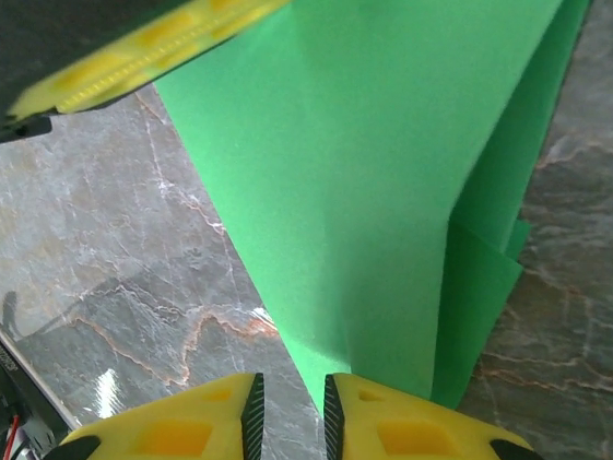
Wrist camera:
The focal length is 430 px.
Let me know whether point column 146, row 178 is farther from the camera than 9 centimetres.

Yes.

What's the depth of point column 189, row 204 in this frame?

Roughly 12.3 centimetres.

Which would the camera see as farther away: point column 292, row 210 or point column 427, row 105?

Point column 292, row 210, it's more distant.

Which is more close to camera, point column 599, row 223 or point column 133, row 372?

I'd say point column 599, row 223.

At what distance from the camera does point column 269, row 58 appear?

8.8 centimetres.

